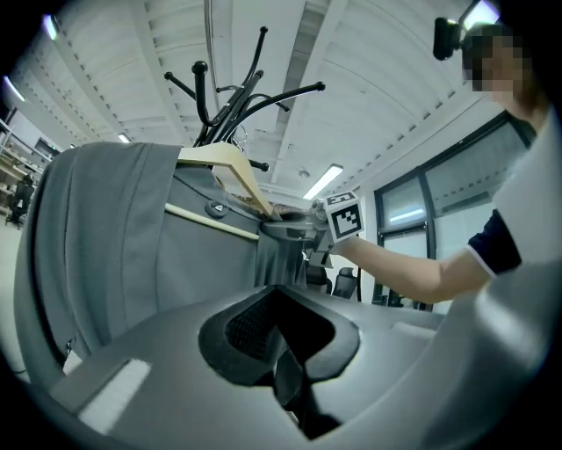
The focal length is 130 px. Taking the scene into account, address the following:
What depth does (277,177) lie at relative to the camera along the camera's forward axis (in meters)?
2.773

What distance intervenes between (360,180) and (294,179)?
1425 millimetres

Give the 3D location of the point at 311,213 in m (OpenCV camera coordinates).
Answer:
(0.069, -0.019, 0.273)

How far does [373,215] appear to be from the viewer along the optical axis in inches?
85.20

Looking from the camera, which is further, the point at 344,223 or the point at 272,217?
the point at 272,217

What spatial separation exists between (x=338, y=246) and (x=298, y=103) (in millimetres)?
1625

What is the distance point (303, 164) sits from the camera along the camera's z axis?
2449 millimetres

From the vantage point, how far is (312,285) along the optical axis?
96.3 centimetres

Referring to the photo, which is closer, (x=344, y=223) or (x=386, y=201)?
(x=344, y=223)

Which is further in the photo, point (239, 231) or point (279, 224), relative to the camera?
point (279, 224)

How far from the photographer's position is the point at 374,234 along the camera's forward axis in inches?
81.35

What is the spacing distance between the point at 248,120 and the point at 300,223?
65.59 inches

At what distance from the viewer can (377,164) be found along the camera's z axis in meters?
1.868

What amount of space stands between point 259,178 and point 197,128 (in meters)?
1.708

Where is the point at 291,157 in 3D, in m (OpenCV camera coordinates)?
(0.256, -1.197, 2.325)

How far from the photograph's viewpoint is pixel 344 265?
2454 millimetres

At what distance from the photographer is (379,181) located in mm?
2043
